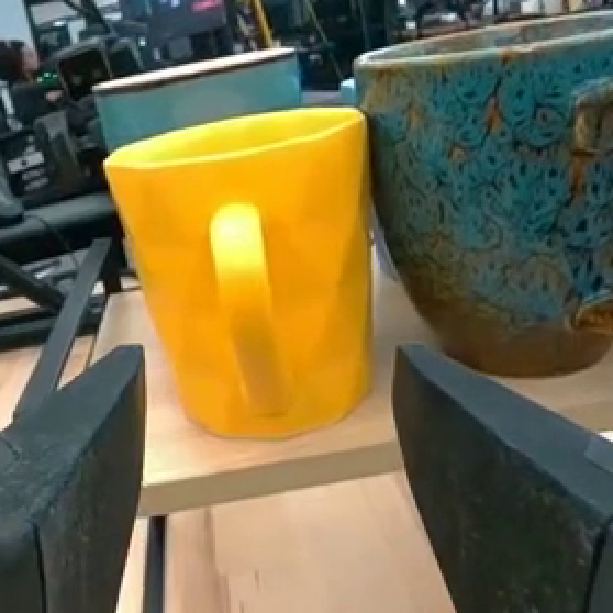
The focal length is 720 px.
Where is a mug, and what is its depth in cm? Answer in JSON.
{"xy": [242, 196], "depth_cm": 20.3}
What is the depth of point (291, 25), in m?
4.92
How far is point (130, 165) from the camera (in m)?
0.21
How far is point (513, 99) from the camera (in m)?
0.20
